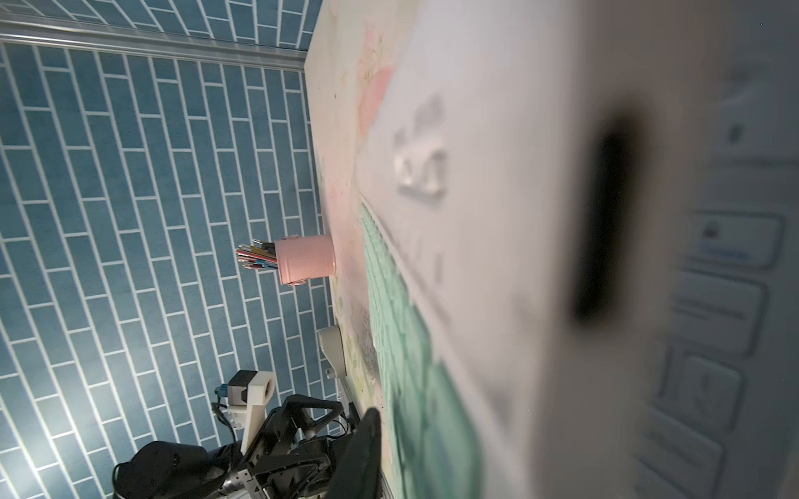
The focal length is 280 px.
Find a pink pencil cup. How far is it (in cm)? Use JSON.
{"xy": [306, 255], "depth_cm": 58.7}
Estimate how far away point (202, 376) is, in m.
0.707
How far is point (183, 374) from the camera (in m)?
0.688
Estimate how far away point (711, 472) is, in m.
0.086
